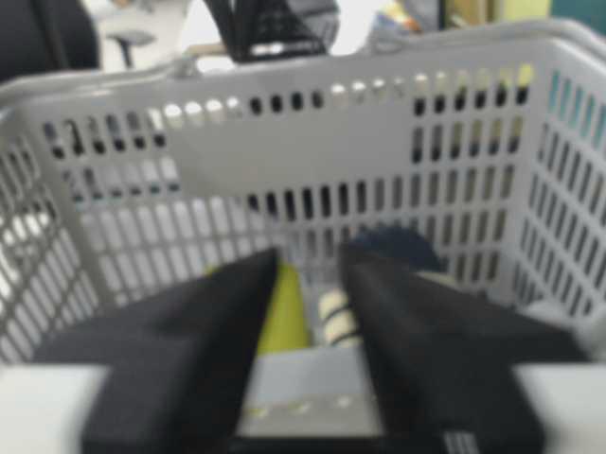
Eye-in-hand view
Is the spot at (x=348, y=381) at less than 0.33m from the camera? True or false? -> True.
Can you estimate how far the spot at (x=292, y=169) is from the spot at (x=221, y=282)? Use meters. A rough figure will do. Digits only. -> 0.35
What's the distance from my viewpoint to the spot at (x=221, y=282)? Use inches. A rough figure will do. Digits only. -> 5
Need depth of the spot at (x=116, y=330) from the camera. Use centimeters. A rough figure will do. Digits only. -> 9
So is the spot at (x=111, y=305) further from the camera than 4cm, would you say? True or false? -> True.
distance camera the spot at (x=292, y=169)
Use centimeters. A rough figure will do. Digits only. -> 48
